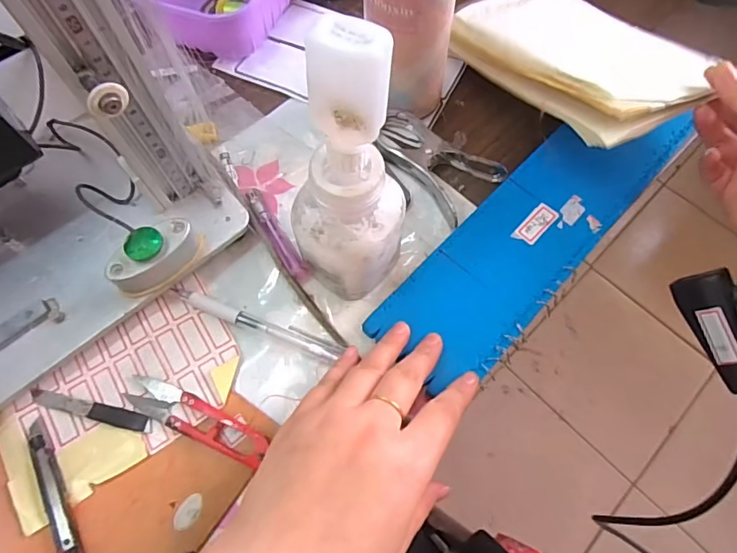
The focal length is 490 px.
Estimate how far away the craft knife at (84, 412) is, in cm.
31.0
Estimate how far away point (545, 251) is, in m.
0.356
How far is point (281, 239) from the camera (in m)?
0.354
